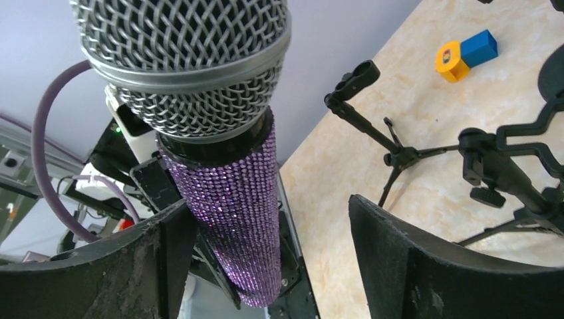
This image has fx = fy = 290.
The side-to-side move that centers the gripper on the purple microphone at (x=187, y=56) is 1.6 cm left.
The approach depth from the fingertips to the small tripod stand at (x=404, y=156) is about 20.6 cm.
The lateral correction needed for the small tripod stand at (x=404, y=156) is to the right.
From the lens, the purple microphone at (x=187, y=56) is about 6.0 cm away.
